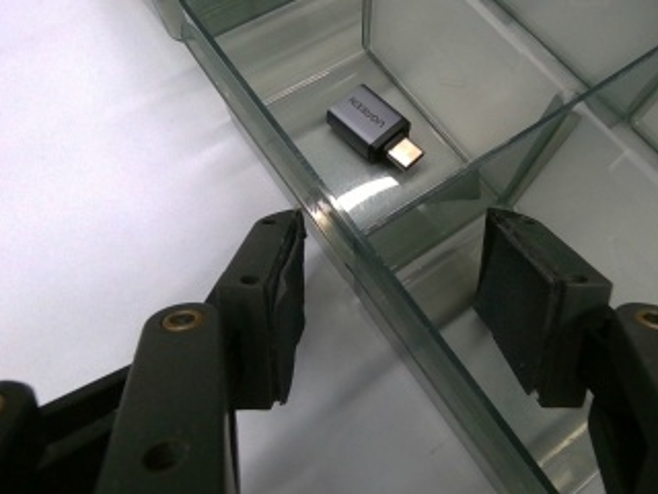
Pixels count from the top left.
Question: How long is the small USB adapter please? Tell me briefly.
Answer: 2.6 centimeters or so.

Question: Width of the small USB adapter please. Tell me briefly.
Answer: Maybe 1.5 centimeters.

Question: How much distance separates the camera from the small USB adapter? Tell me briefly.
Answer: Roughly 11.8 centimeters.

